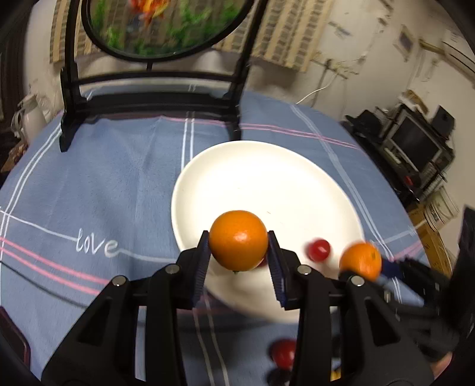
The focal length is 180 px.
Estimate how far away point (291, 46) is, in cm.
66.8
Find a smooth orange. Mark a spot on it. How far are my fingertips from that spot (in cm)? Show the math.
Where the fingertips would meet: pixel (237, 235), depth ≈ 13.1 cm
Smooth orange: pixel (238, 240), depth ≈ 9.6 cm
Ahead = object depth - fingertip depth = 9.6 - 13.1 = -3.5 cm
Right of the fingertips ≈ 0.1 cm
Down from the fingertips ≈ -0.7 cm
Distance = √(ahead² + right² + down²) = √((-3.5)² + 0.1² + (-0.7)²) = 3.6 cm
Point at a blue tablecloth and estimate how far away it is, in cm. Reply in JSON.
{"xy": [103, 193], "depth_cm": 18.6}
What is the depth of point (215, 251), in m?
0.102
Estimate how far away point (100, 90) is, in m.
0.335
